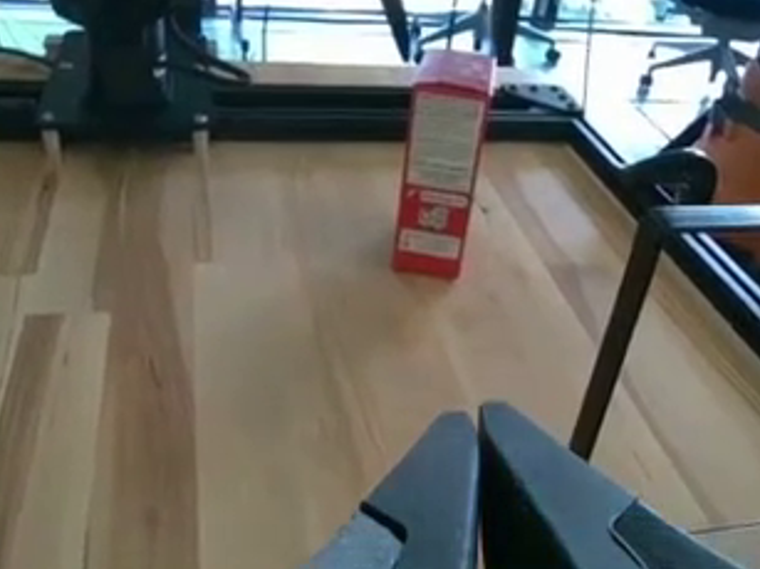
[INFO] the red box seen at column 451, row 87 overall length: 0.13 metres
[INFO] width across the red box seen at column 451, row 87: 0.04 metres
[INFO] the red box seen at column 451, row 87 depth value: 0.44 metres
